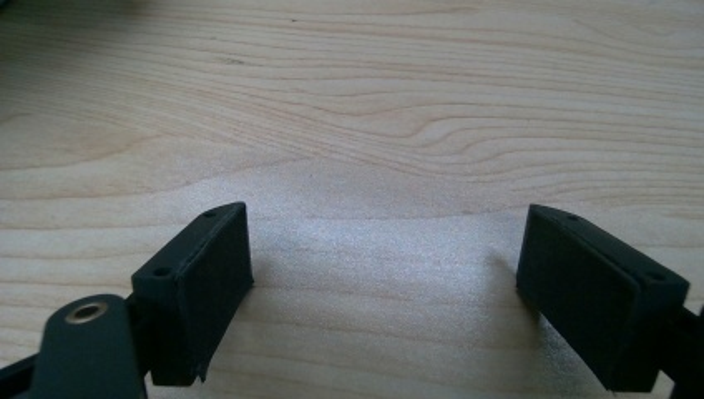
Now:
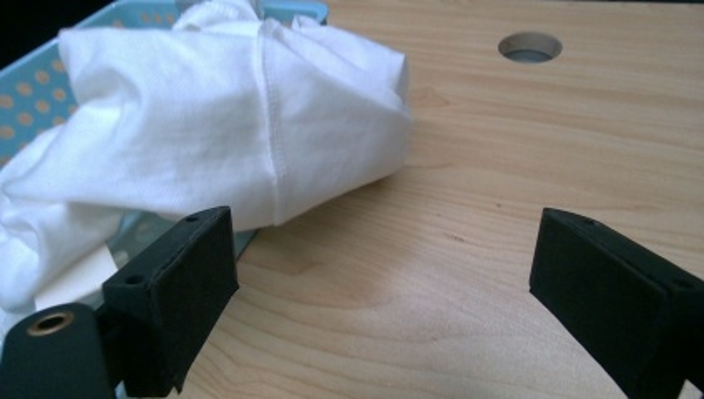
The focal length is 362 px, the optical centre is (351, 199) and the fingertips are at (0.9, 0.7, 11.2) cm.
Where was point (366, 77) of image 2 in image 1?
out of view
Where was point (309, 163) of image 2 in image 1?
out of view
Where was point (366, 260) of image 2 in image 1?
[98, 101]
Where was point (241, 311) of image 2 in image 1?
out of view
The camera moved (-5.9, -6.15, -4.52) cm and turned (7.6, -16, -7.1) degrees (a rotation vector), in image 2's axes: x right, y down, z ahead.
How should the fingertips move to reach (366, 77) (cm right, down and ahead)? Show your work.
Match in image 1: out of view, so can't triangulate
Depth by eye ≈ 17.1 cm
Right of the camera = (x − centre x) × depth / focal length = (366 − 351) × 17.1 / 362 = 0.7 cm
Down from the camera = (y − centre y) × depth / focal length = (77 − 199) × 17.1 / 362 = -5.8 cm
Offset = (right, down, depth) − fingertips = (0.7, -5.8, 17.1) − (0.9, 0.7, 11.2) = (-0.2, -6.5, 5.9) cm
Between the fingers? no
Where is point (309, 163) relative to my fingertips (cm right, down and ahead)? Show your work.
Match in image 1: out of view, so can't triangulate
Depth by eye ≈ 15.7 cm
Right of the camera = (x − centre x) × depth / focal length = (309 − 351) × 15.7 / 362 = -1.8 cm
Down from the camera = (y − centre y) × depth / focal length = (163 − 199) × 15.7 / 362 = -1.6 cm
Offset = (right, down, depth) − fingertips = (-1.8, -1.6, 15.7) − (0.9, 0.7, 11.2) = (-2.7, -2.3, 4.5) cm
Between the fingers? no
